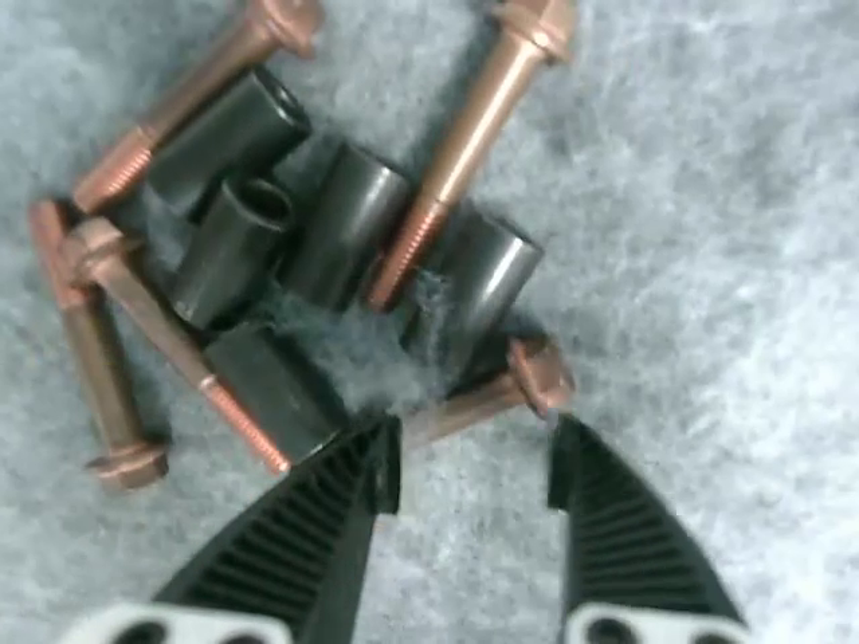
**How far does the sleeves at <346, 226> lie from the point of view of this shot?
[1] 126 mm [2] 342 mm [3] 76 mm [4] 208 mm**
[1]

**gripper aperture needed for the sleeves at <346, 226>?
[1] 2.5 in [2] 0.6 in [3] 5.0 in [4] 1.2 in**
[2]

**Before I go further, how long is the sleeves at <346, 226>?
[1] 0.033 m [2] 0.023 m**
[1]

